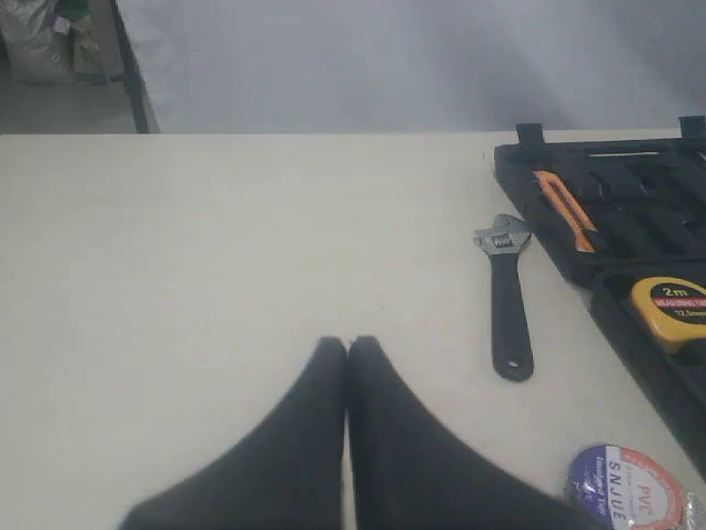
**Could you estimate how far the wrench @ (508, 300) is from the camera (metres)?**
0.382 m

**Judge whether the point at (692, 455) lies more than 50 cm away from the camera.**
Nope

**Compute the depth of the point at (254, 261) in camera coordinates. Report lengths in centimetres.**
44.3 cm

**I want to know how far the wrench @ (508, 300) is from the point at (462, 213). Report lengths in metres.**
0.116 m

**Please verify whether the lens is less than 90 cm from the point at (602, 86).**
Yep

